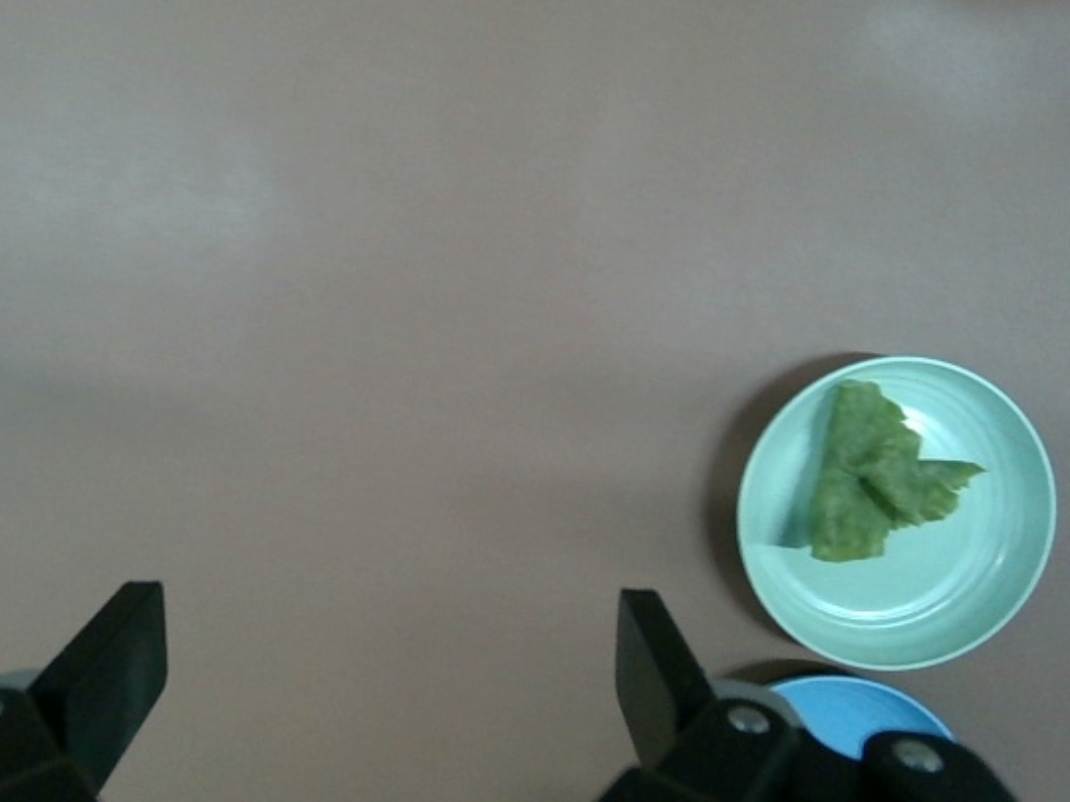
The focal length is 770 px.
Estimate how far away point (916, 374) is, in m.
0.47
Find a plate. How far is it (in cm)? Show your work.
Pixel: (953, 578)
Opposite edges: (896, 358), (896, 668)
Size in pixels = 668 - 358 = 310 px
True size ≈ 19.5 cm
Distance from the camera = focal length * true size / size in pixels = 770 * 19.5 / 310 = 48.4 cm
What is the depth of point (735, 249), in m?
0.48
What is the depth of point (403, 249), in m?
0.48
